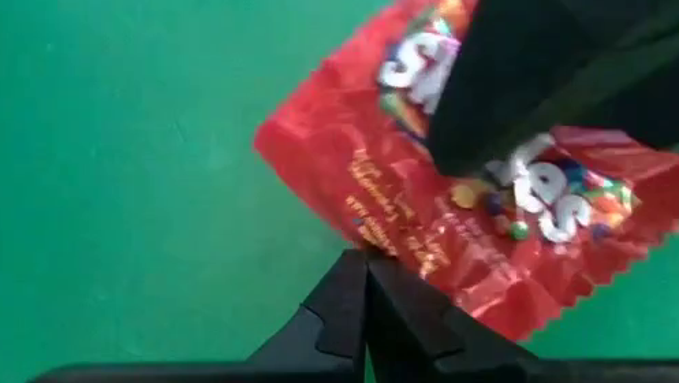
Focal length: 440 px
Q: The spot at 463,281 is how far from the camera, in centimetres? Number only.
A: 10.0
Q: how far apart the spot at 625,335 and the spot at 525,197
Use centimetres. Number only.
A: 4.3
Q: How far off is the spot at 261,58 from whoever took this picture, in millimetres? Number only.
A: 128
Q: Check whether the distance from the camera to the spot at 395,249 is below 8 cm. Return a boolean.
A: False
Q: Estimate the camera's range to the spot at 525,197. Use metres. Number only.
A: 0.098
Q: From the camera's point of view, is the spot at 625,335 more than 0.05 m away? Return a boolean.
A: True
